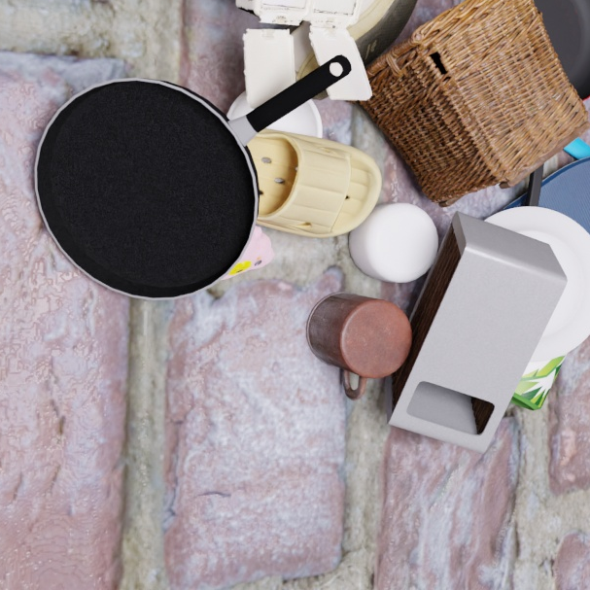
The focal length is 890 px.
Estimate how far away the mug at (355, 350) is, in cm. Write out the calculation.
Edges: (329, 295), (391, 374)
Actual size ~ 11.5 cm
Apparent size = sqrt((391 - 329)**2 + (374 - 295)**2) = 100 px
Depth = focal length * actual size / apparent size = 890 * 11.5 / 100 = 102.3 cm
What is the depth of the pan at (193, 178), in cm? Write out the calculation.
Edges: (48, 231), (348, 60)
Actual size ~ 33.8 cm
Apparent size = sqrt((348 - 48)**2 + (231 - 60)**2) = 345 px
Depth = focal length * actual size / apparent size = 890 * 33.8 / 345 = 87.2 cm
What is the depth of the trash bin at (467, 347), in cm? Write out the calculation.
Edges: (516, 232), (427, 437)
Actual size ~ 25.1 cm
Apparent size = sqrt((516 - 427)**2 + (437 - 232)**2) = 223 px
Depth = focal length * actual size / apparent size = 890 * 25.1 / 223 = 100.2 cm
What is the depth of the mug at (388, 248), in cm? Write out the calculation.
Edges: (348, 243), (438, 243)
Actual size ~ 10.7 cm
Apparent size = 438 - 348 = 90 px
Depth = focal length * actual size / apparent size = 890 * 10.7 / 90 = 105.8 cm
